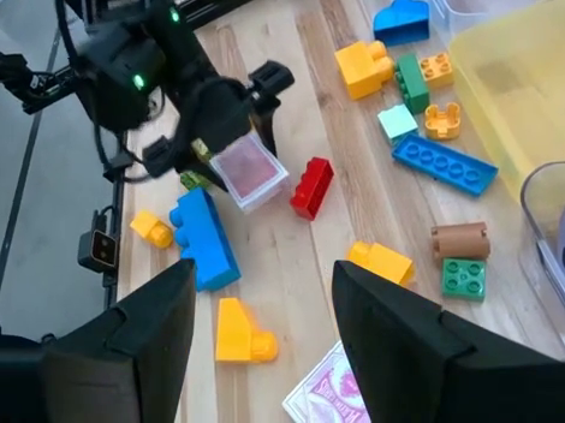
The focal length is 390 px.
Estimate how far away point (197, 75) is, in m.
0.370
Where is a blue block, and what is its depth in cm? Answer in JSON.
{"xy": [200, 234], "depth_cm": 47.3}
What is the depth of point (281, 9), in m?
0.643
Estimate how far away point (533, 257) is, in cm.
33.6
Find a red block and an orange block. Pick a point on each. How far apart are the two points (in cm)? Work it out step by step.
Red block: pixel (317, 176), depth ≈ 43.4 cm
Orange block: pixel (245, 344), depth ≈ 38.5 cm
Difference across the image ≈ 18.9 cm
Depth difference = 43.4 − 38.5 = 4.9 cm
Distance = √(difference across the image² + depth difference²) = √(18.9² + 4.9²) = 19.5 cm
